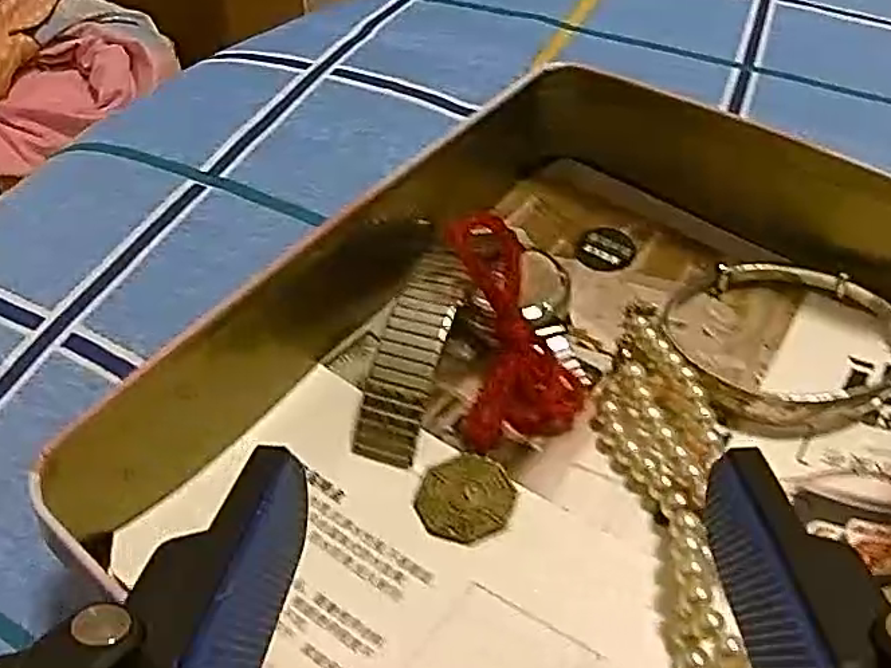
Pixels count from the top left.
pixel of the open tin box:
<777, 158>
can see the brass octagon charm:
Yes.
